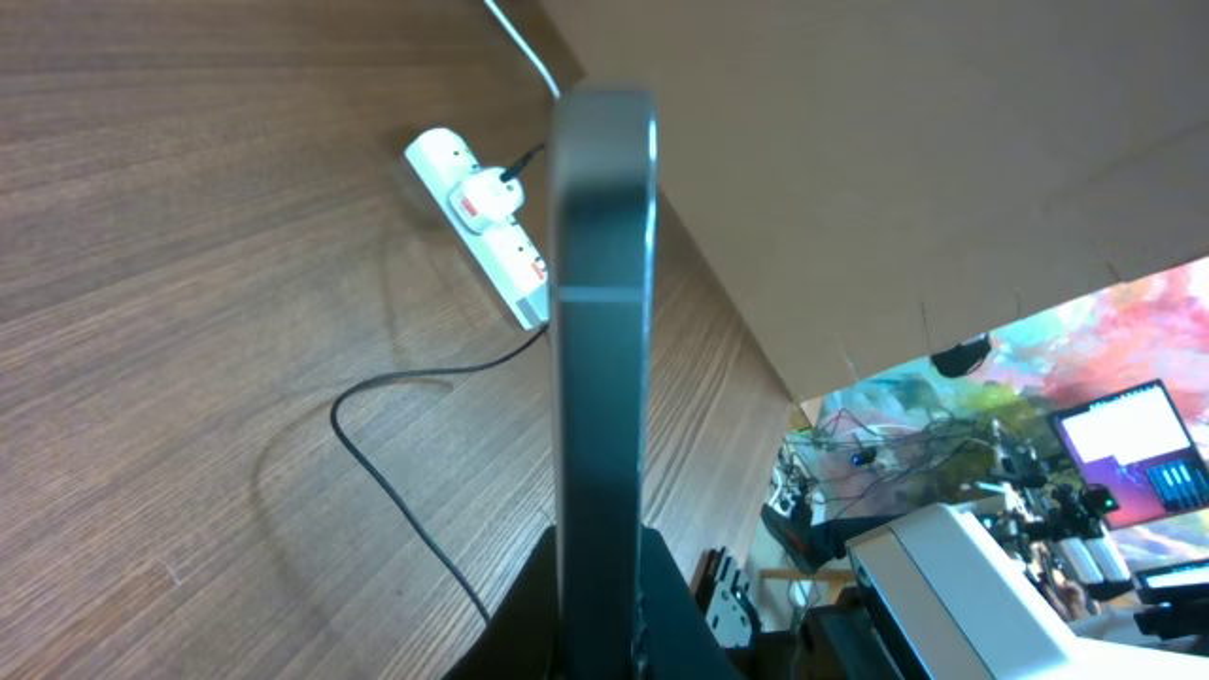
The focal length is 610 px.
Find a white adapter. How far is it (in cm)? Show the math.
Location: (456, 178)
Edge pixels: (464, 241), (522, 201)
Size in the image = √((522 − 464)² + (241 − 201)²) = 70 px
True size ≈ 6.5 cm
Distance from the camera = focal length × true size ÷ size in the image = 610 × 6.5 ÷ 70 = 56.6 cm
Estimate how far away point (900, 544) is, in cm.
13.7
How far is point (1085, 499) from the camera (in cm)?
164.9
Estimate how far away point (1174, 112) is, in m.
0.634
